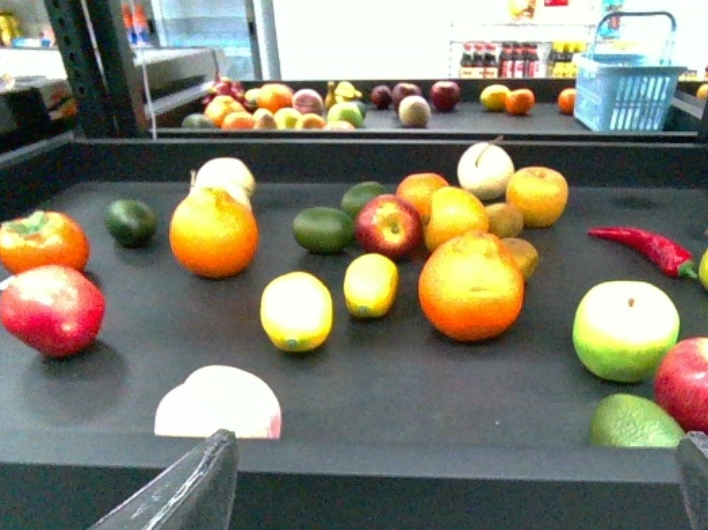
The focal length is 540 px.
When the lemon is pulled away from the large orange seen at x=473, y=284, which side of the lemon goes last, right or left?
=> Right.
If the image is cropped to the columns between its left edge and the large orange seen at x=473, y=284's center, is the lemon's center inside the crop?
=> Yes.
